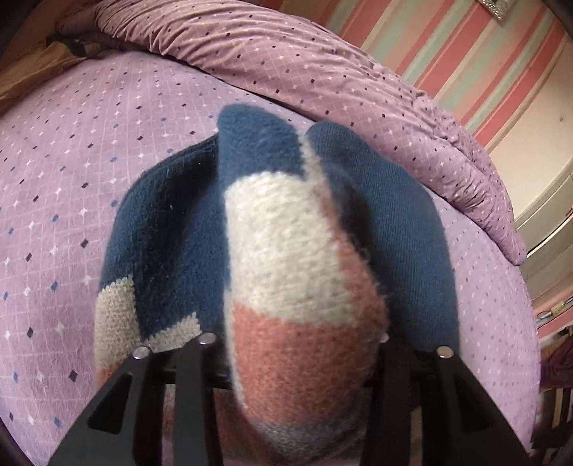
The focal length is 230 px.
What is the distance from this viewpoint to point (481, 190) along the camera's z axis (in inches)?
18.21

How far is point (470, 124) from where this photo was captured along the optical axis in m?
0.999

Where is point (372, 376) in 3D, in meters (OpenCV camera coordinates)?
(0.029, 0.048, 0.061)

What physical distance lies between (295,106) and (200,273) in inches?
15.51

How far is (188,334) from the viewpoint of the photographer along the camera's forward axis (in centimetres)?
10.6

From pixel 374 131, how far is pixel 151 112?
40.5 centimetres

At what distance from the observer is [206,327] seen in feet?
0.362

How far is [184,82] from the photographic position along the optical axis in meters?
0.329

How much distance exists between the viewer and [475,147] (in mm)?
580

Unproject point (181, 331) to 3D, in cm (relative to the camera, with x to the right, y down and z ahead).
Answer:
(-5.6, 5.2, 10.5)

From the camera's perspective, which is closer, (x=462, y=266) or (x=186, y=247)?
(x=186, y=247)

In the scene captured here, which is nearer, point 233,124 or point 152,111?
point 233,124

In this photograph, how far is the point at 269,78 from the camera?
373mm

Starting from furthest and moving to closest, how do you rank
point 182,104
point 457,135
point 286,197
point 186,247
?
point 457,135, point 182,104, point 186,247, point 286,197

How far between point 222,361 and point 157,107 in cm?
35.5

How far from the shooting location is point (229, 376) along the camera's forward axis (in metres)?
0.065

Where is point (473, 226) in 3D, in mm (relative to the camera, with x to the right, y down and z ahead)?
(568, -21, 520)

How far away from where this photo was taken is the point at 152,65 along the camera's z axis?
344mm

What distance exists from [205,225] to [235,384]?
0.338ft

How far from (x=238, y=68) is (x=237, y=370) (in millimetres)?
488

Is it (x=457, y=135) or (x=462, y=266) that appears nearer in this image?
(x=462, y=266)

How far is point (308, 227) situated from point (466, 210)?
2.308ft

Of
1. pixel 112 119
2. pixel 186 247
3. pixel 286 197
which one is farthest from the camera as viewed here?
pixel 112 119
